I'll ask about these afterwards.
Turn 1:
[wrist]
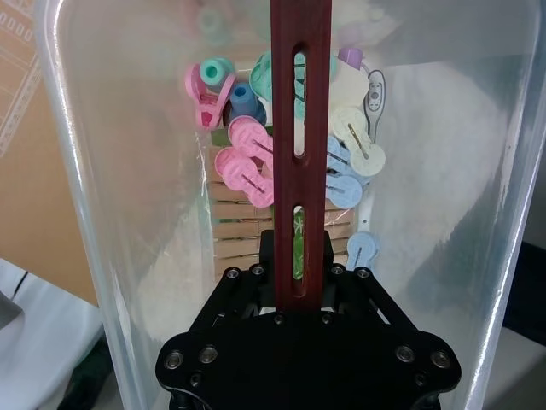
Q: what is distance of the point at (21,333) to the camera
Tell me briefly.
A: Close to 52.4 cm.
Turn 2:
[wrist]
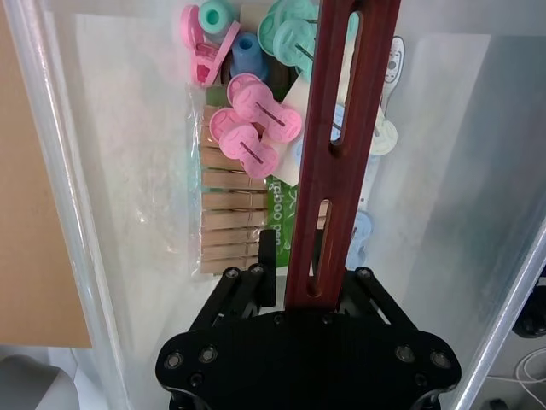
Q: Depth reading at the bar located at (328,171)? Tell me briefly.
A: The bar located at (328,171) sits about 10.9 cm away.
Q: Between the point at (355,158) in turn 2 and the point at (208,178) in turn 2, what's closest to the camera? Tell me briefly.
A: The point at (355,158) in turn 2 is nearer the lens.
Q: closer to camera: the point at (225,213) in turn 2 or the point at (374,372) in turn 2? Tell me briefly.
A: Pretty sure it's the point at (374,372) in turn 2.
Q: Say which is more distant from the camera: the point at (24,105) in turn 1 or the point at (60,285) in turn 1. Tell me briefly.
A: That's the point at (60,285) in turn 1.
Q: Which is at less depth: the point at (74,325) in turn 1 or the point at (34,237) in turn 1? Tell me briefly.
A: The point at (34,237) in turn 1 is closer.
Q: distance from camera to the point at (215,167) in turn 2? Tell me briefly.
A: 23.4 cm from the camera.
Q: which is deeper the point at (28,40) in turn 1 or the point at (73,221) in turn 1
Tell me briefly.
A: The point at (73,221) in turn 1, it's more distant.
